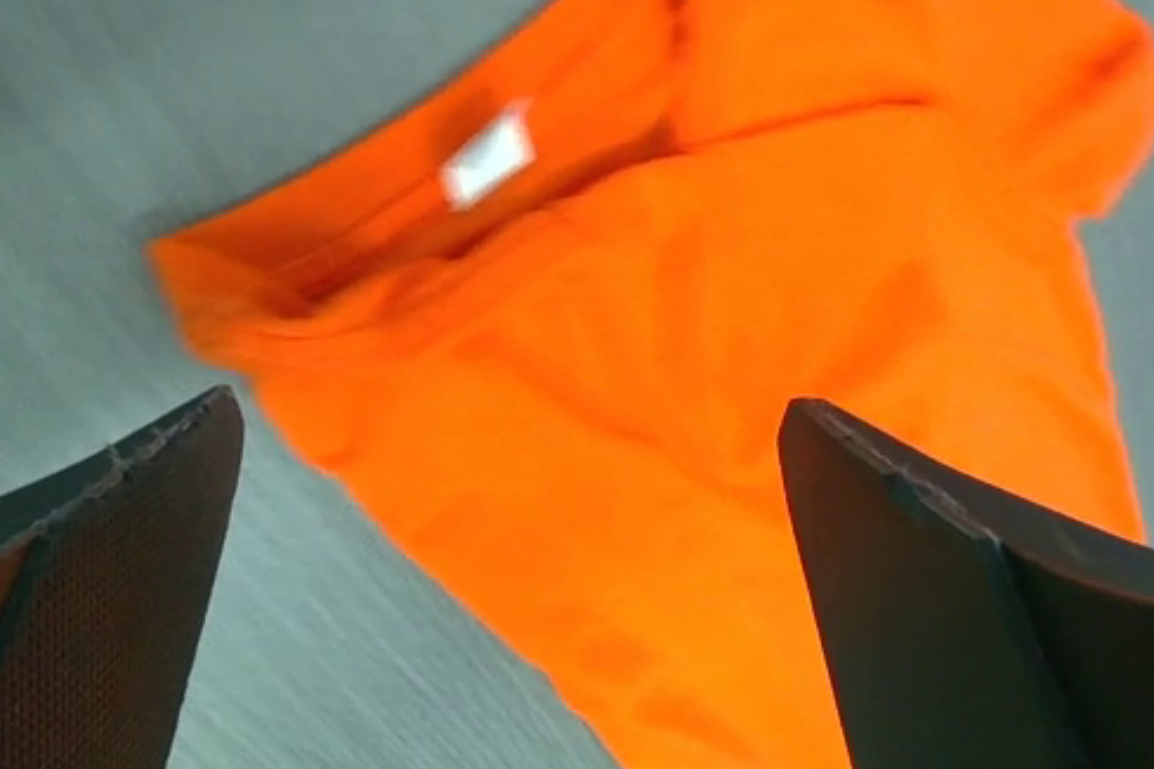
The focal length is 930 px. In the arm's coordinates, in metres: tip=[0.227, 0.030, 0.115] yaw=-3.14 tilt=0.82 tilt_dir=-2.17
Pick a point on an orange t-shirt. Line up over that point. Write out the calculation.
Orange t-shirt: pixel (834, 104)
Spot straight below the gripper: (311, 293)
Gap right in the picture ≈ 0.190 m
Gap up in the picture ≈ 0.045 m
Picture right, in the arm's axes = (cos(yaw), sin(yaw)) = (cos(-3.14), sin(-3.14)) = (-1.000, -0.002)
Picture up, in the arm's axes = (-sin(yaw), cos(yaw)) = (0.002, -1.000)
Move = gap right × picture right + gap up × picture up = 0.190 × (-1.000, -0.002) + 0.045 × (0.002, -1.000) = (-0.190, -0.045) m
Target = tip + move = (0.227, 0.030) + (-0.190, -0.045) = (0.037, -0.015) m
Distance to move = √((-0.190)² + (-0.045)²) = 0.195 m
Lined up before the move (within 0.02 m)? 0.195 ≥ 0.02, so no
